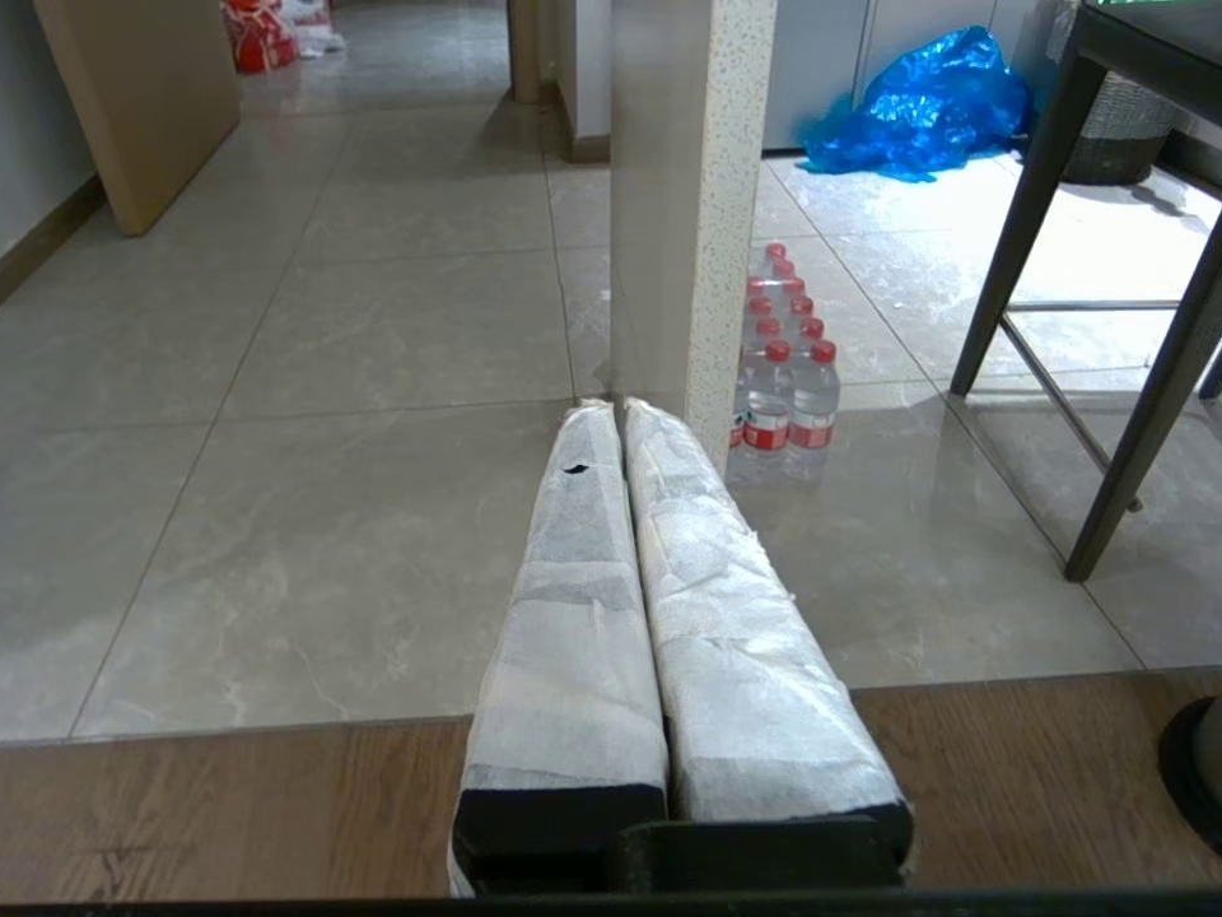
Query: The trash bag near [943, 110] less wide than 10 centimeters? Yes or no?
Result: No.
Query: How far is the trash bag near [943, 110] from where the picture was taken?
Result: Looks like 216.0 centimeters.
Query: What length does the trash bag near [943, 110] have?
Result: My estimate is 57.4 centimeters.
